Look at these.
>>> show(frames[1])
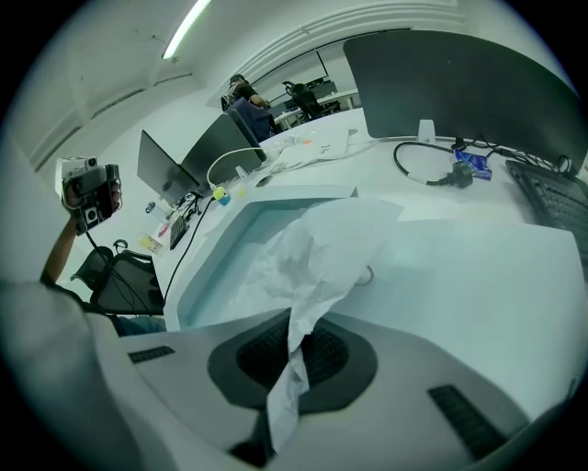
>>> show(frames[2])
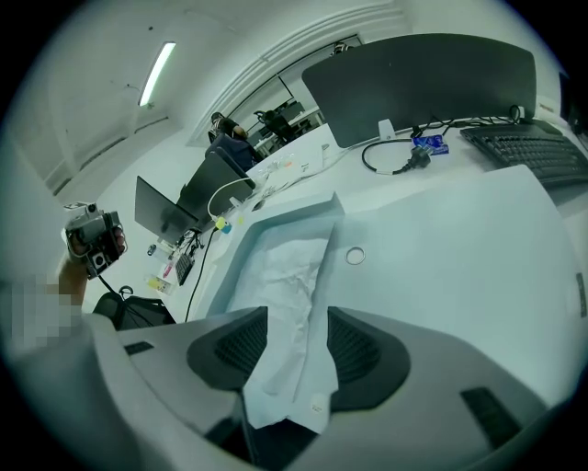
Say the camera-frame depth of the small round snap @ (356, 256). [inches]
7.4
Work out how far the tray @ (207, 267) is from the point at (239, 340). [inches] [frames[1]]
7.9
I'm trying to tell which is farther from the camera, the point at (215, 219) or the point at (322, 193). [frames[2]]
point at (215, 219)
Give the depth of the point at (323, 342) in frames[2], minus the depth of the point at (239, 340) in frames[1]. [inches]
3.3
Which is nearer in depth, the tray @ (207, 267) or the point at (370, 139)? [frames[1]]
tray @ (207, 267)
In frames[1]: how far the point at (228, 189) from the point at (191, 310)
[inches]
21.1
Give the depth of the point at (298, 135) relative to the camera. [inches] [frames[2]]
79.0
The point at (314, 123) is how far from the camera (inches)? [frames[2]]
86.1
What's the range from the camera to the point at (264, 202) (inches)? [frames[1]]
9.0
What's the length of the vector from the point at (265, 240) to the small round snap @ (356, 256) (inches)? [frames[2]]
8.2
